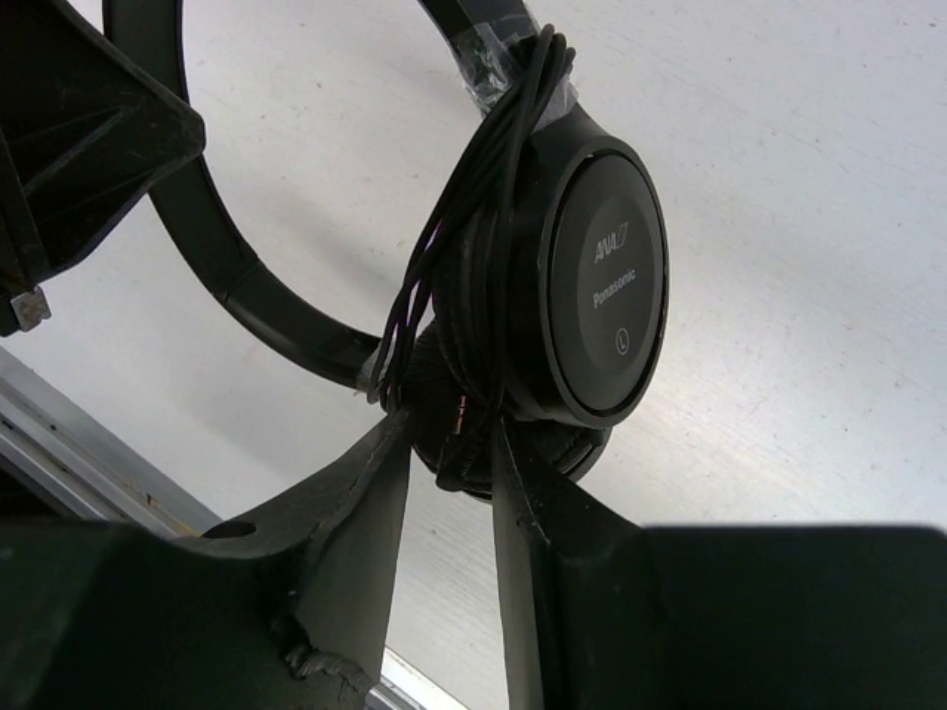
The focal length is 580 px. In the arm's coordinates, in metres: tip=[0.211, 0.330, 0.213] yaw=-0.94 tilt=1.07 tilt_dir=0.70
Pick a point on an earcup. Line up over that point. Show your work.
Earcup: pixel (600, 281)
Going straight down, the gripper lands at: (450, 428)
Error right in the picture ≈ 0.038 m
Error up in the picture ≈ 0.035 m
Picture right, in the arm's axes = (cos(yaw), sin(yaw)) = (cos(-0.94), sin(-0.94)) = (0.590, -0.808)
Picture up, in the arm's axes = (-sin(yaw), cos(yaw)) = (0.808, 0.590)
Move = error right * picture right + error up * picture up = 0.038 * (0.590, -0.808) + 0.035 * (0.808, 0.590) = (0.051, -0.010) m
Target = tip + move = (0.211, 0.330) + (0.051, -0.010) = (0.262, 0.320) m
Distance to move = sqrt(0.051^2 + (-0.010)^2) = 0.052 m
Lined up to begin with (within 0.02 m)? 0.052 >= 0.02, so no
